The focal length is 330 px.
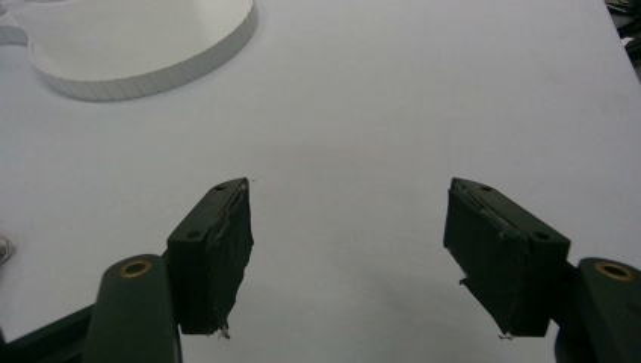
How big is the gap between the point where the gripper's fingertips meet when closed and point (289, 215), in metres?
0.050

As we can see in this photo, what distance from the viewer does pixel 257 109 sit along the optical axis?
0.200 metres

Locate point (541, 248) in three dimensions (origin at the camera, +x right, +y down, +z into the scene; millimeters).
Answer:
(44, 13, 65)

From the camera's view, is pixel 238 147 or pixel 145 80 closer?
pixel 238 147

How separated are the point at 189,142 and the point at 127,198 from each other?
0.044m

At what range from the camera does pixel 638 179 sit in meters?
0.154

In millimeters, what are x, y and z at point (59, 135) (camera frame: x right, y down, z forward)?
(-159, -28, 200)

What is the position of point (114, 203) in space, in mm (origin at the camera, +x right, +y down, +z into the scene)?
(-105, 11, 166)

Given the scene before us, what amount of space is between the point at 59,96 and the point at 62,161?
0.067 m

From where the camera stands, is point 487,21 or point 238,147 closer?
point 238,147

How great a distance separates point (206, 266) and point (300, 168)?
0.107 metres

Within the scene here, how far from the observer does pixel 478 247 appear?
0.081m

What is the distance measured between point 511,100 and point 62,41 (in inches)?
12.30

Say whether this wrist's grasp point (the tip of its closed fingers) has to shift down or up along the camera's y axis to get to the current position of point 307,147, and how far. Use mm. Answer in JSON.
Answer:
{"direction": "up", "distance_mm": 25}

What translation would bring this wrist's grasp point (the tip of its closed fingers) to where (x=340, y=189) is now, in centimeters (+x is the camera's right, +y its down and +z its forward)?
(0.1, -0.2, 4.9)

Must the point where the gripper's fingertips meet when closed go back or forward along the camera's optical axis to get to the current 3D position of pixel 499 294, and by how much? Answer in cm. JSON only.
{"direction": "back", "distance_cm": 3.9}

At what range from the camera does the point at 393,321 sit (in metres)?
0.125

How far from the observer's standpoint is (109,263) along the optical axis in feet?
0.481

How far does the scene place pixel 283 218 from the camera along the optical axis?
0.506 ft

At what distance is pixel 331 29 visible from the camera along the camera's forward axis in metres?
0.247

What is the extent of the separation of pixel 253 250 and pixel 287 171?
45mm

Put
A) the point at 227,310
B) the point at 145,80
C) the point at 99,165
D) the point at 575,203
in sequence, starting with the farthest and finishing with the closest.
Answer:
the point at 145,80, the point at 99,165, the point at 575,203, the point at 227,310

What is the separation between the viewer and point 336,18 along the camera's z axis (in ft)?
0.837

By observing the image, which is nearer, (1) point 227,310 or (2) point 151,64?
(1) point 227,310

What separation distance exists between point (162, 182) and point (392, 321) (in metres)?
0.131

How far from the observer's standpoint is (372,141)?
179 mm

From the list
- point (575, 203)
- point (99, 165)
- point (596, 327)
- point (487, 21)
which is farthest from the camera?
point (487, 21)
